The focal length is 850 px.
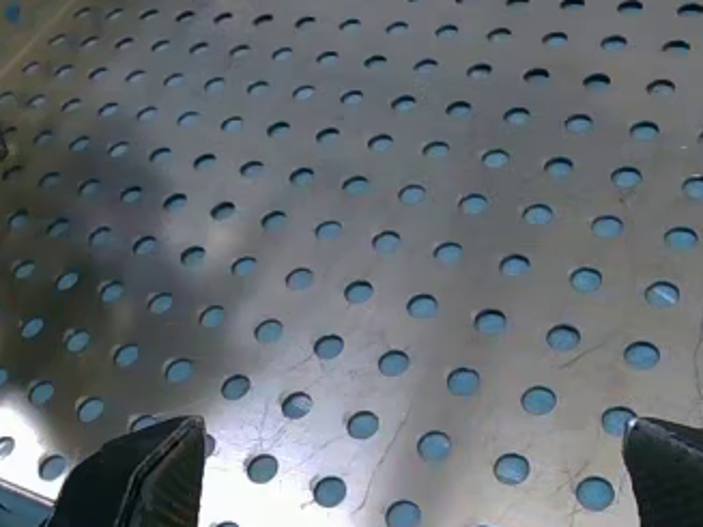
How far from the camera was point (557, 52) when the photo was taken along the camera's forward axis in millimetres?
227

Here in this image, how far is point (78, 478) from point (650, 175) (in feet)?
0.49

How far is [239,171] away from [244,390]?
6.9cm

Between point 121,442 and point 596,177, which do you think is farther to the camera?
point 596,177

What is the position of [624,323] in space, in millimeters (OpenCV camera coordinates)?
(53, 12, 166)

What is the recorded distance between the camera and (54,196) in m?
0.23

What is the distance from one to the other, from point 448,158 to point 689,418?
3.42 inches

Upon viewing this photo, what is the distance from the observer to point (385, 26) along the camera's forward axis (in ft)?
0.83

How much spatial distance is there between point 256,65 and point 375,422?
0.424 ft

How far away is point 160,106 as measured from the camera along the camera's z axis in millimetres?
251

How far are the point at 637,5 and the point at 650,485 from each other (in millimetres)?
167

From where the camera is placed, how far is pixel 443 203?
19.9 cm

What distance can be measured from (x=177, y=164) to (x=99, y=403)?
75 millimetres

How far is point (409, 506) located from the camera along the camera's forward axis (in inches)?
6.00

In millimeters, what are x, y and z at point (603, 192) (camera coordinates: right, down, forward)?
(55, -15, 190)

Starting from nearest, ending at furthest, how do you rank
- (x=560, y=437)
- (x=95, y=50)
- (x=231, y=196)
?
(x=560, y=437) → (x=231, y=196) → (x=95, y=50)

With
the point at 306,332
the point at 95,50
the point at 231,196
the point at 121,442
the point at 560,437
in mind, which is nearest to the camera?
the point at 121,442

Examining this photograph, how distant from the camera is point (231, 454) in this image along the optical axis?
16.7cm

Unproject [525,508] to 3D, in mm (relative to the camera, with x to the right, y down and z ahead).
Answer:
(31, 43, 146)

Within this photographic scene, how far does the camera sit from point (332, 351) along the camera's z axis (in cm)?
17.9

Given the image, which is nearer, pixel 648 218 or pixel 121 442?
pixel 121 442

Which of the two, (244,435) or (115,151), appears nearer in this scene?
(244,435)

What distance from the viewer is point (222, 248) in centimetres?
20.6
